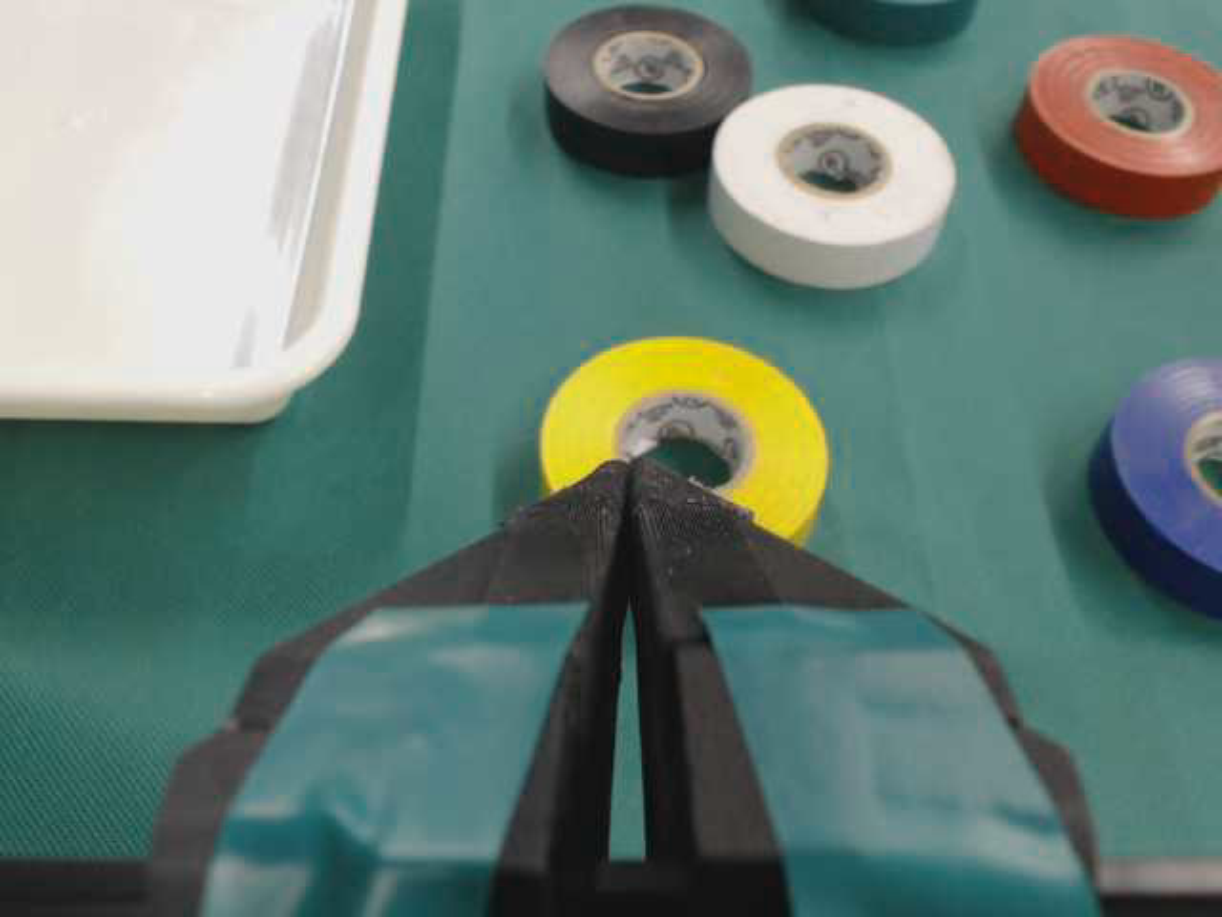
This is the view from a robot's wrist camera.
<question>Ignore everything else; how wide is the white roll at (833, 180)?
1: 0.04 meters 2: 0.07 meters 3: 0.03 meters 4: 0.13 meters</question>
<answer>2</answer>
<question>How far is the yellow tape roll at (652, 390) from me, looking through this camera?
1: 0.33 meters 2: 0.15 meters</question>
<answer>1</answer>
